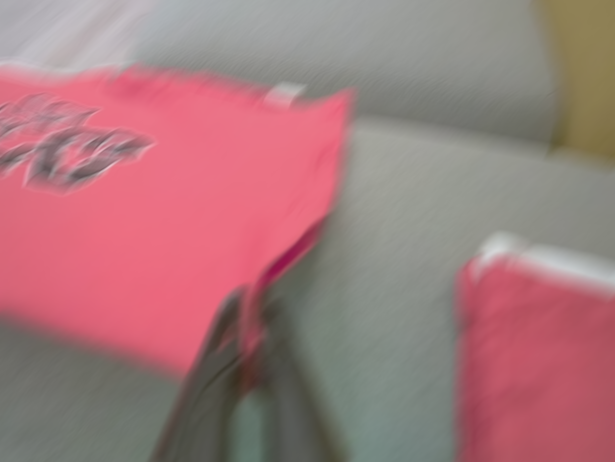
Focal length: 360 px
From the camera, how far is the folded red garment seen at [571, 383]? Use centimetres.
~16.6 cm
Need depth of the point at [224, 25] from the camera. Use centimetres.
~47.0 cm
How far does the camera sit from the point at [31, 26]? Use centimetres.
~115.6 cm
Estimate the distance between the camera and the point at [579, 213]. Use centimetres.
~29.1 cm
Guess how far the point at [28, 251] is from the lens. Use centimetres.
~15.5 cm
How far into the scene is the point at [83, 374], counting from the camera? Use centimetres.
~16.3 cm
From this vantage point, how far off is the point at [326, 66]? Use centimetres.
~45.2 cm
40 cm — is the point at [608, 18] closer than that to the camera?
No
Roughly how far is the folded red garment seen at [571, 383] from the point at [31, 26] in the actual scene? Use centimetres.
~163.2 cm
